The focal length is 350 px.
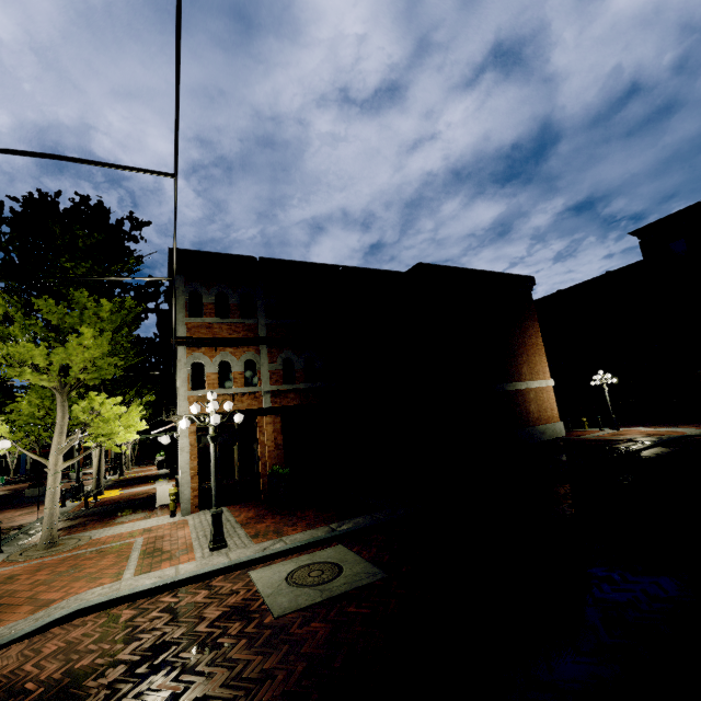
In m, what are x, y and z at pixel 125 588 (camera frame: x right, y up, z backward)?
(-4.23, -4.48, -6.59)

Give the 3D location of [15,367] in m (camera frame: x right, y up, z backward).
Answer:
(-10.05, -0.51, -10.52)

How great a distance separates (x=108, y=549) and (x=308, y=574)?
626 centimetres

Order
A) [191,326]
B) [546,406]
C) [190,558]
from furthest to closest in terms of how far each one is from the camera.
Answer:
[546,406]
[191,326]
[190,558]

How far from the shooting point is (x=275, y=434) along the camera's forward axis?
45.7 ft

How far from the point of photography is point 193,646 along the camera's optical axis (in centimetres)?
479

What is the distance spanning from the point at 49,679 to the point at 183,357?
9.60 metres

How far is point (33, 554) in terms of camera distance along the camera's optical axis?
30.9 feet

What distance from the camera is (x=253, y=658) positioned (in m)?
4.39

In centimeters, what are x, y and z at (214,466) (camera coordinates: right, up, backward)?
(-333, -282, -855)

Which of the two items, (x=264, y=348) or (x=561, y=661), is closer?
(x=561, y=661)

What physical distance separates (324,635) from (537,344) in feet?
72.5

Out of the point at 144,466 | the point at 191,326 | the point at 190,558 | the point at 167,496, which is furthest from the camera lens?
the point at 144,466

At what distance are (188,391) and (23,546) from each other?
626 centimetres

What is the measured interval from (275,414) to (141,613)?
8455mm

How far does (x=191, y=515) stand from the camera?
11.9 metres

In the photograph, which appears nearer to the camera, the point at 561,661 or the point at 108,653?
the point at 561,661

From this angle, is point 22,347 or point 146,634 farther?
point 22,347

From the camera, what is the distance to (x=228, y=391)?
44.0 ft

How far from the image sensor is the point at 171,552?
8.41 metres

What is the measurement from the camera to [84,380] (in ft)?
35.7

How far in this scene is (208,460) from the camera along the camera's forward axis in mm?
12938

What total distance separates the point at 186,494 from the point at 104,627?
264 inches
